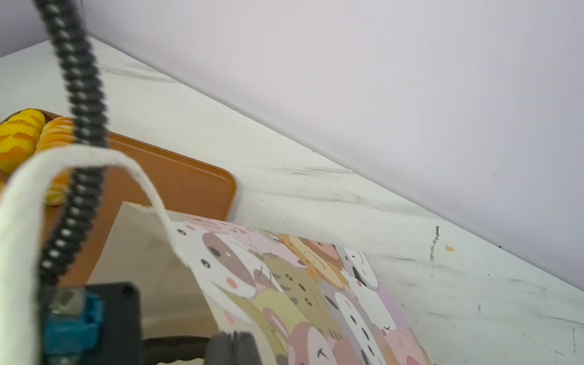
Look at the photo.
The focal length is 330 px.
Give me the depth of the spot at <560, 70>. In mm, please. No need to be exact.

Approx. 443 millimeters.

Tell me how far into the scene the spot at <235, 212> sits, measured from the camera. In mm, please. No need to be exact.

Approx. 471 millimeters.

How far from the spot at <367, 12> is the spot at <258, 214>, in mm? No need to be exact.

Approx. 306 millimeters.

Could you work out the distance between the spot at <523, 208> and the spot at <235, 212>, in mm? No need to be exact.

Approx. 416 millimeters.

Find the distance between the spot at <523, 208> and the camera. In mm, please. No need to be exact.

Approx. 554 millimeters.

